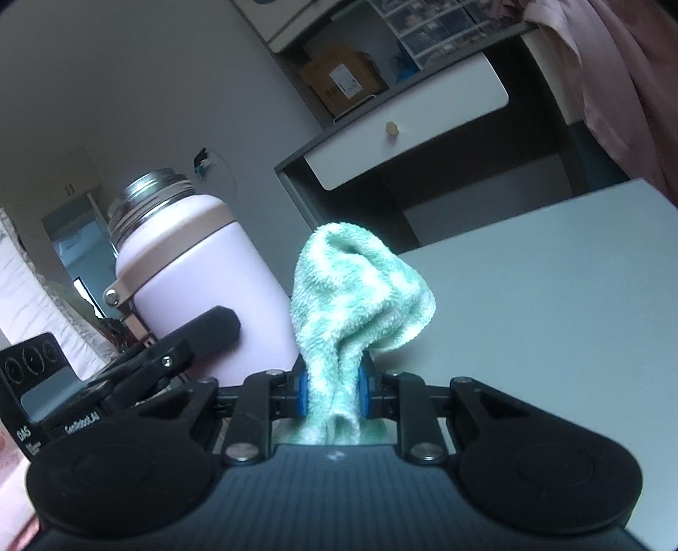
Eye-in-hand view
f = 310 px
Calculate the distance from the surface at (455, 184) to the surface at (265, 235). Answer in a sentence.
Measured in 3D, the distance from the surface at (455, 184) to the surface at (265, 235) is 118.5 centimeters.
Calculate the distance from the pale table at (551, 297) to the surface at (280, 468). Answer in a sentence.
Measured in 3D, the distance from the pale table at (551, 297) to the surface at (280, 468) is 19.8 centimeters.
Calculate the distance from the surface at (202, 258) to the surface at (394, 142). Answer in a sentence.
Measured in 3D, the distance from the surface at (202, 258) to the surface at (394, 142) is 66.4 centimeters.
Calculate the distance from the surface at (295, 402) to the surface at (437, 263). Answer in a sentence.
Measured in 3D, the distance from the surface at (295, 402) to the surface at (437, 263) is 27.0 centimeters.
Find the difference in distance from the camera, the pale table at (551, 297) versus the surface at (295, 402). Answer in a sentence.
The depth of the pale table at (551, 297) exceeds that of the surface at (295, 402) by 7.9 centimeters.
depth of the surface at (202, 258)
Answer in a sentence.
The estimated depth of the surface at (202, 258) from the camera is 14.2 centimeters.
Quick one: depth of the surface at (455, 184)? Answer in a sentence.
In camera coordinates, the surface at (455, 184) has a depth of 117.8 centimeters.
